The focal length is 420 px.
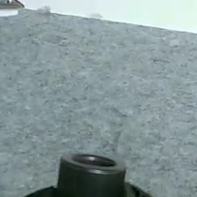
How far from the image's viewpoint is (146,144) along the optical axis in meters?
0.30

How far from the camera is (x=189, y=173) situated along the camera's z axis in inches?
10.88

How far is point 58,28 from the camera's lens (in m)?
0.45

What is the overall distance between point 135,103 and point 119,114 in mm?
20

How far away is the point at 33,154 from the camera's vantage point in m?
0.29

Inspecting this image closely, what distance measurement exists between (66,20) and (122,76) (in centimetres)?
12.9

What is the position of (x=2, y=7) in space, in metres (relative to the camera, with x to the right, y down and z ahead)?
(-0.046, -0.043, 0.206)

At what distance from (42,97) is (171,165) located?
0.12 meters

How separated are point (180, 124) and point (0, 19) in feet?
0.82

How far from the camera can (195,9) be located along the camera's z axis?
430 mm

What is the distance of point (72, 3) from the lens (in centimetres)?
47.4

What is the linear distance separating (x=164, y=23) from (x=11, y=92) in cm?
18.7

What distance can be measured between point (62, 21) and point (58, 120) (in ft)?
0.57

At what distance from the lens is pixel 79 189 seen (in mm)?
116

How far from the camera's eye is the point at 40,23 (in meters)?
0.46

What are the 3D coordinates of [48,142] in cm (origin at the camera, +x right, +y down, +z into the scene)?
(-3.6, 3.2, 30.3)

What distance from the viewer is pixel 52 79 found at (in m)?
0.37

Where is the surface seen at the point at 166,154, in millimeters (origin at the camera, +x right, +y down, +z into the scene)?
(47, 39, 292)
